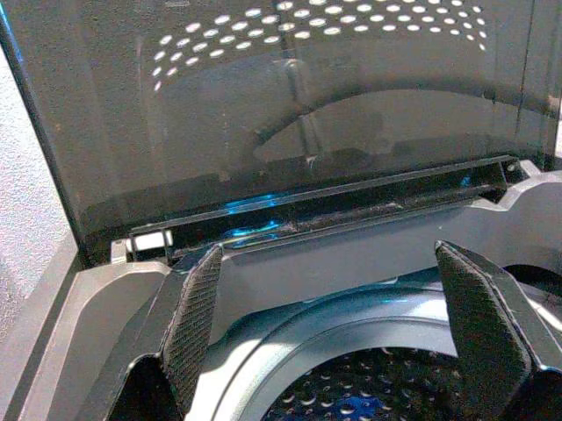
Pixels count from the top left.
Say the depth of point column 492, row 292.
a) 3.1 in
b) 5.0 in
a
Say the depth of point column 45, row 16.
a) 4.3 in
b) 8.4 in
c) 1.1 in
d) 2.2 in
b
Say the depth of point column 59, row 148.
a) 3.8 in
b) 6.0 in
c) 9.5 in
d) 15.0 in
c
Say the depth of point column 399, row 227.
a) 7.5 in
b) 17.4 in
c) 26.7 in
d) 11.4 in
d
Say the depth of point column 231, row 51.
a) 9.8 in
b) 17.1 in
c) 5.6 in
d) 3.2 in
a
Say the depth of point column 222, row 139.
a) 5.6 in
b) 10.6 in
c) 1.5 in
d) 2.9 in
b
